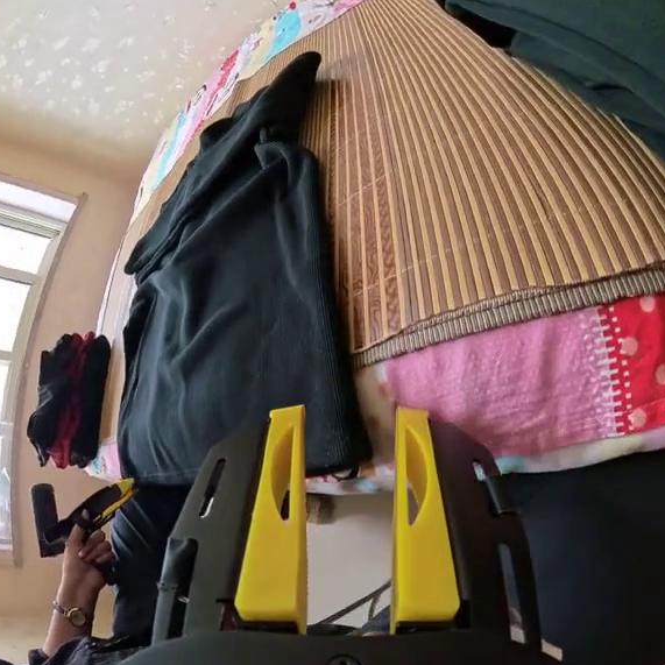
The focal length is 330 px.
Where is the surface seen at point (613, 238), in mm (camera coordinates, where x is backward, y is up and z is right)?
(-123, 55, 131)

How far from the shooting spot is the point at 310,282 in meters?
0.246

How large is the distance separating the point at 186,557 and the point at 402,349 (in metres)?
0.149

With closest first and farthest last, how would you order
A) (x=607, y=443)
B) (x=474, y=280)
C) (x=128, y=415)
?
(x=607, y=443) < (x=474, y=280) < (x=128, y=415)

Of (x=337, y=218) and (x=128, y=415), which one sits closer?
(x=337, y=218)

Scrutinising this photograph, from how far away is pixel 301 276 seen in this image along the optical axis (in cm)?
25.6

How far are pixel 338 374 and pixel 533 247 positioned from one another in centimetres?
13.1

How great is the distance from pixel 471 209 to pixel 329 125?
242 mm

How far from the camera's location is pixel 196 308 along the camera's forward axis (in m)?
0.357

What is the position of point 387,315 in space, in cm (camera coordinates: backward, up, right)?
(-19.7, 1.1, 3.2)

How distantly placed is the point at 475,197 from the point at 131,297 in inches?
32.20

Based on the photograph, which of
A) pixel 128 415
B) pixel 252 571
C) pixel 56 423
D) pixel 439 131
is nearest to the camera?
pixel 252 571

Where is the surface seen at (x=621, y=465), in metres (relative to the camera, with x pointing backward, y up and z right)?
(-0.113, -0.055, 0.143)

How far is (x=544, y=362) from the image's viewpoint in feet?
0.442

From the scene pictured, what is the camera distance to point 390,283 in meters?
0.204

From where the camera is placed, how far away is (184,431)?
324 millimetres

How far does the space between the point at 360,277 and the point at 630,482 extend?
0.659 ft

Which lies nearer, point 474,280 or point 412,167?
point 474,280

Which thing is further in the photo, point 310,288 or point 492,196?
point 310,288

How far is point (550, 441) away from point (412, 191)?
0.586 ft

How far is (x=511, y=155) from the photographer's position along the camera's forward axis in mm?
176

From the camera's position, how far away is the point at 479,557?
0.057 metres

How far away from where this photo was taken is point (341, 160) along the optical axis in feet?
0.986
